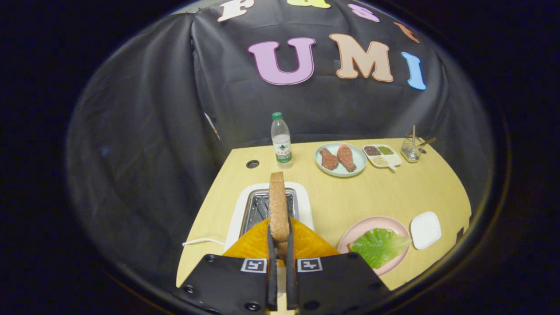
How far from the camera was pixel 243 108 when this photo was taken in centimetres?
75.3

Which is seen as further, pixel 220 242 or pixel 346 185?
pixel 346 185

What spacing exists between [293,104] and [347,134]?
0.366 m

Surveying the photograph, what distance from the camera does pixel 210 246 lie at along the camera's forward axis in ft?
0.963

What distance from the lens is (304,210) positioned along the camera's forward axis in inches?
7.31

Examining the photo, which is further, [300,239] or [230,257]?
[300,239]

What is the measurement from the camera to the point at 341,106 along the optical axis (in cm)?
69.1

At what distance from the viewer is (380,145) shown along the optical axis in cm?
58.5

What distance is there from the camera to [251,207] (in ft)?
0.685

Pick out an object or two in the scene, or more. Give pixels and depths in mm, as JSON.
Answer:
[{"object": "white slotted toaster", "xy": [305, 200], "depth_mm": 200}, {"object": "upright brown bread slice", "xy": [278, 206], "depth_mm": 119}, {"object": "pink plate", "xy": [356, 231], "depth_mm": 268}]

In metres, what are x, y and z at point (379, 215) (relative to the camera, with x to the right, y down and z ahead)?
(0.269, 0.176, 0.294)

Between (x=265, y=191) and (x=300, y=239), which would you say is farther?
(x=265, y=191)

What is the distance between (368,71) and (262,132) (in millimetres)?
742

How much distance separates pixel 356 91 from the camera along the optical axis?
0.625m

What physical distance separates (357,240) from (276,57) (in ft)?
2.912

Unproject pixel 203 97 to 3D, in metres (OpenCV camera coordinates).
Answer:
(-0.418, -0.379, 0.656)

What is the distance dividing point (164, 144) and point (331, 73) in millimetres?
897

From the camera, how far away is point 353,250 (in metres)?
0.218
